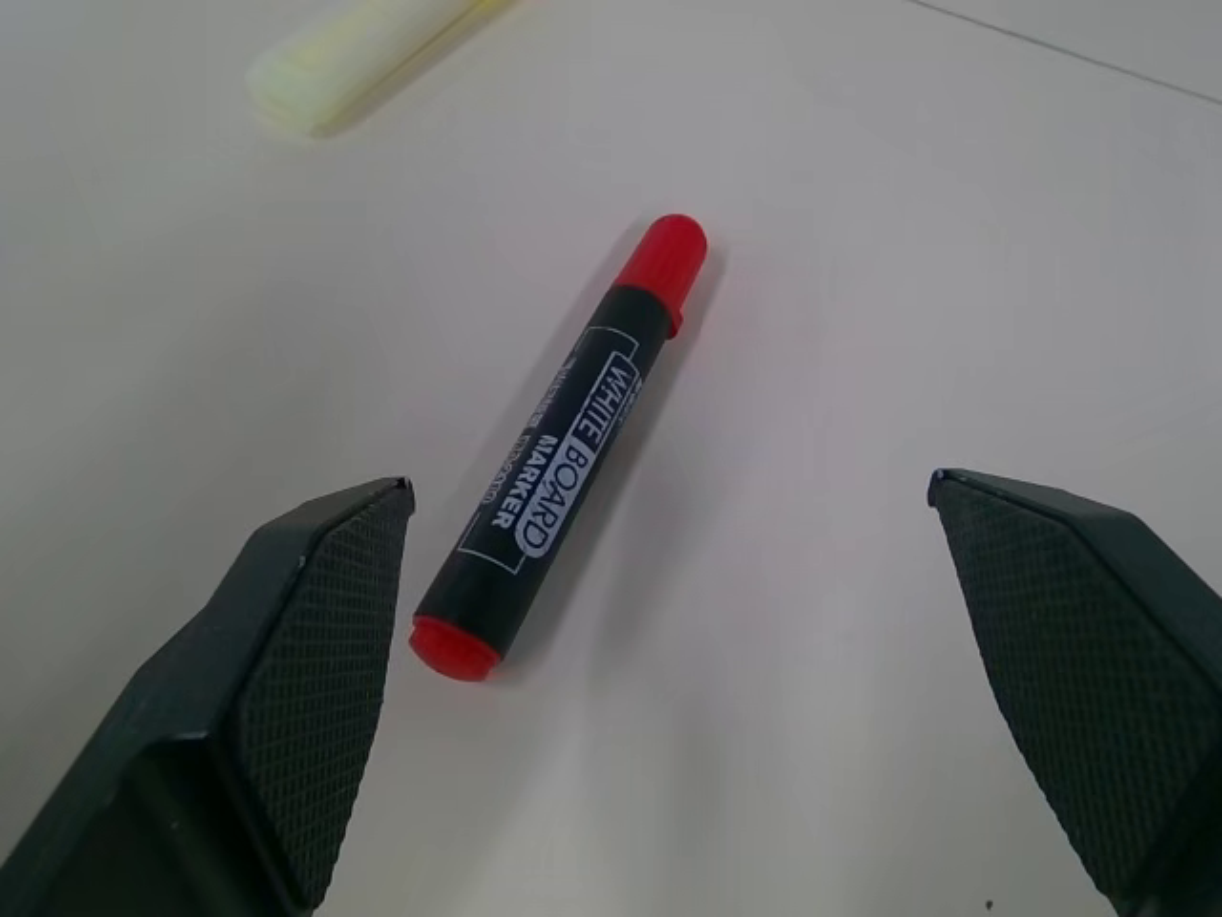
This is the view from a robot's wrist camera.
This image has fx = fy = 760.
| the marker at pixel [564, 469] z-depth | 157 millimetres |
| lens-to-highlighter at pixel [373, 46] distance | 236 millimetres |
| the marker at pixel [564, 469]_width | 18 millimetres |
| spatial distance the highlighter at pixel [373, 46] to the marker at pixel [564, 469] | 167 millimetres |
